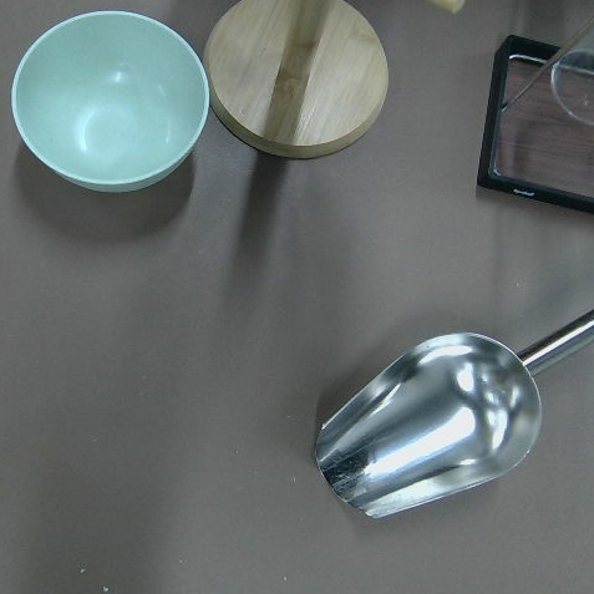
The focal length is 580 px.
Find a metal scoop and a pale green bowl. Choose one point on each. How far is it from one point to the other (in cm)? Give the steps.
Metal scoop: at (448, 419), depth ≈ 38.9 cm
Pale green bowl: at (111, 95), depth ≈ 44.3 cm
Gap across the image ≈ 33.6 cm
Depth gap = 44.3 − 38.9 = 5.4 cm
Total distance = √(gap across the image² + depth gap²) = √(33.6² + 5.4²) = 34.0 cm
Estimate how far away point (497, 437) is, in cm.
38.2
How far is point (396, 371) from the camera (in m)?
0.385
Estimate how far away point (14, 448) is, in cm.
39.1
